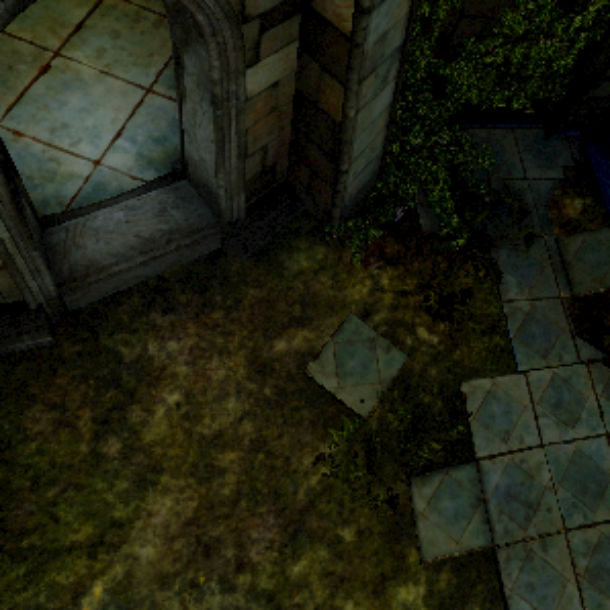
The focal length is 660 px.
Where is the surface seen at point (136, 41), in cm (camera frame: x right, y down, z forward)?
(-205, -325, 816)

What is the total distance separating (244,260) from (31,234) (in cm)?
239

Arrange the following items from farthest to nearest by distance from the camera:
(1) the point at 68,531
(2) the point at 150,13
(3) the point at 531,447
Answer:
1. (2) the point at 150,13
2. (3) the point at 531,447
3. (1) the point at 68,531

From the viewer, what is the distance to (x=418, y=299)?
7.37 m

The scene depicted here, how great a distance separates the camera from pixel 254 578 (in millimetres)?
6562

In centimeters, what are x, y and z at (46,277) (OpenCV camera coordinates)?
(-221, -31, 638)

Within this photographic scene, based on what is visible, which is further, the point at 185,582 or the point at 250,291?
the point at 250,291

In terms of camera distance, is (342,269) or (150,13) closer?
(342,269)

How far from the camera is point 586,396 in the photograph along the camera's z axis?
23.7 ft

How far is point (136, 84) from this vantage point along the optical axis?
7.96 m

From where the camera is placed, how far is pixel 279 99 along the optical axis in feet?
19.7

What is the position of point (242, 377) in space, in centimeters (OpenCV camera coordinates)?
(-58, 69, 718)

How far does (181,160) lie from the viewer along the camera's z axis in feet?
22.9

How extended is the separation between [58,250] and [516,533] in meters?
5.25

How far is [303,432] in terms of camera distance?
7.02 m

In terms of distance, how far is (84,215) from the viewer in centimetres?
712

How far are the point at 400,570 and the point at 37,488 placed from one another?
10.8 ft

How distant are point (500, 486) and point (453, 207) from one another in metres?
3.07

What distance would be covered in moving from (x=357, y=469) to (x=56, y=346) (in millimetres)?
3156

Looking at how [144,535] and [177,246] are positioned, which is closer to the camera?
[144,535]

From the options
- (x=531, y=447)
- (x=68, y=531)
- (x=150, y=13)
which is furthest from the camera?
(x=150, y=13)

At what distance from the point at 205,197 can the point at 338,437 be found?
9.26 ft

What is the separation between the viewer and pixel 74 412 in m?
6.91
